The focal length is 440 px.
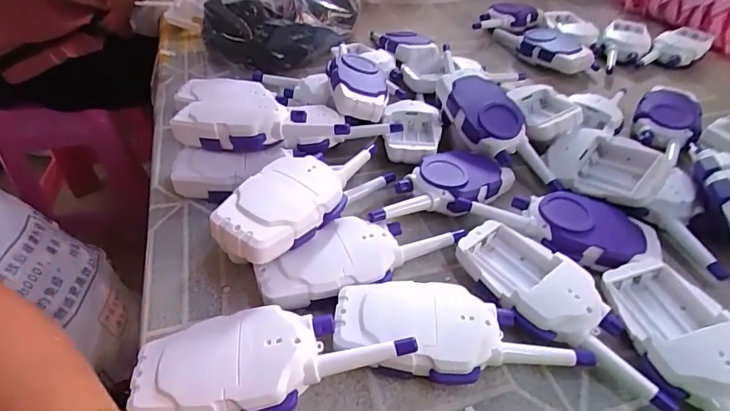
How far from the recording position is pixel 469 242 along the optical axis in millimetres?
336

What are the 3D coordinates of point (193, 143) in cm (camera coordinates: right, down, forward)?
(-15.7, -5.6, 39.8)

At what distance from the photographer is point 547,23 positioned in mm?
618

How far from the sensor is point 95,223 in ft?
3.941

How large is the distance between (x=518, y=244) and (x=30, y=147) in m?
1.049

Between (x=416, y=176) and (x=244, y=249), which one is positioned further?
(x=416, y=176)

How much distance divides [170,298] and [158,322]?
0.021 m

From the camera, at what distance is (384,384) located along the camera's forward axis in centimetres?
28.5

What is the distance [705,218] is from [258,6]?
1.633 feet

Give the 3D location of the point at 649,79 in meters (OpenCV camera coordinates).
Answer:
(0.355, -0.157, 0.546)

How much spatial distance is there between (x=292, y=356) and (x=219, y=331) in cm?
5.3

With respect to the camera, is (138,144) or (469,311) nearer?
(469,311)

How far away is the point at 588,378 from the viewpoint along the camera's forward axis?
0.287 m

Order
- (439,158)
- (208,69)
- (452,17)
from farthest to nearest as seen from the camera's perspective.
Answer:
(452,17)
(208,69)
(439,158)

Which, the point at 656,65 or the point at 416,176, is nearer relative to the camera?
the point at 416,176

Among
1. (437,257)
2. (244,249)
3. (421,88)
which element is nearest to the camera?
(244,249)

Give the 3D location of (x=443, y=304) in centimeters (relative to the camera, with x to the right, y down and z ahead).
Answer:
(5.2, 6.5, 28.8)

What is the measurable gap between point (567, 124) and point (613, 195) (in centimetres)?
8.2

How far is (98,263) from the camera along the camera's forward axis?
31.75 inches

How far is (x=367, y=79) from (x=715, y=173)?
316 millimetres

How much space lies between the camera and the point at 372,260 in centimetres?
32.1

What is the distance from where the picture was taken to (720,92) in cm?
52.7

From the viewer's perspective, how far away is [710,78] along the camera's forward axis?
54.6cm
